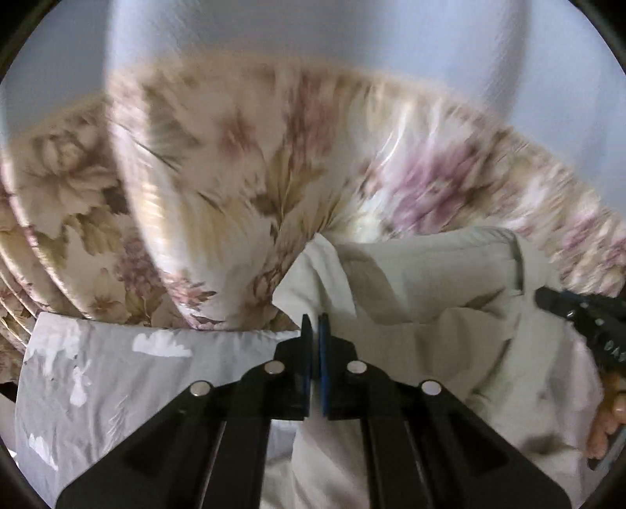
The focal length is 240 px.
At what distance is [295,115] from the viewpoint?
0.18 m

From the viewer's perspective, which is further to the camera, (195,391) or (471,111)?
(471,111)

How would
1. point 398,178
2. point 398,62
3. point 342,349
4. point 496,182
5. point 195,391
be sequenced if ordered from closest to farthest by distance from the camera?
point 195,391 < point 342,349 < point 398,62 < point 398,178 < point 496,182

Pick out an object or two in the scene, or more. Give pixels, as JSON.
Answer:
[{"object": "large cream-coloured garment", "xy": [430, 298]}, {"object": "grey patterned sheet", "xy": [117, 376]}]

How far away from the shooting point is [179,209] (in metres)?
0.14

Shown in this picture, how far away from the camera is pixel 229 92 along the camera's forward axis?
117mm

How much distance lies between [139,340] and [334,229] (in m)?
0.28

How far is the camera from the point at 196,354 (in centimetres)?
21.5

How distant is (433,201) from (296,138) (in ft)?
0.49

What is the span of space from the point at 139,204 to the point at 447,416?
208 millimetres

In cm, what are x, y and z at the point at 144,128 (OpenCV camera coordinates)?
(-9.7, -7.3, 9.8)

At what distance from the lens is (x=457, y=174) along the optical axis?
198 mm

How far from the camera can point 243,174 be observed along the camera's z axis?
16.9 centimetres

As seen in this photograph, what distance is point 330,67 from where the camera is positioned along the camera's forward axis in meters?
0.16

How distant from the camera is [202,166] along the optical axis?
13.4 centimetres

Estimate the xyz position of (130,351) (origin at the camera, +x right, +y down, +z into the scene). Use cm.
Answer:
(-20.8, 10.7, 19.8)

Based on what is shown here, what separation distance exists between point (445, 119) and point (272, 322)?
30.2cm

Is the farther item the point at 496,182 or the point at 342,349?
the point at 496,182
